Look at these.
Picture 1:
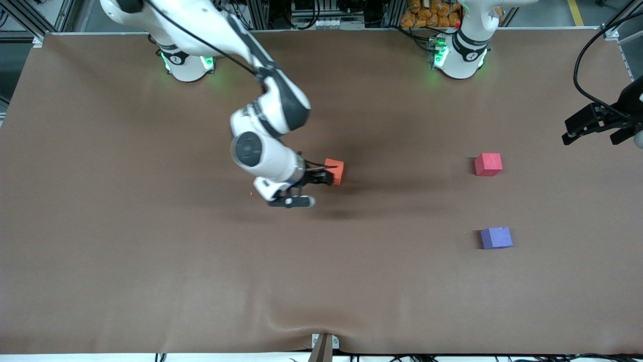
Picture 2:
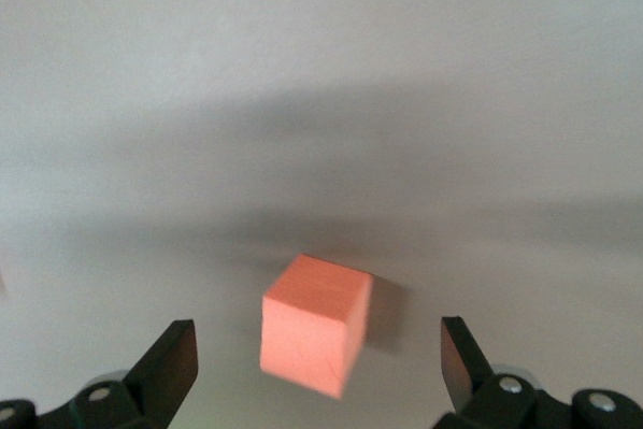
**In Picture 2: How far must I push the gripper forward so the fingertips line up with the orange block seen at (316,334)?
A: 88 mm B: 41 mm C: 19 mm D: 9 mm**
A

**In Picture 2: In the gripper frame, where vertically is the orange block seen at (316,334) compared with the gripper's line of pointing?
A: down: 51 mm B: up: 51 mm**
A

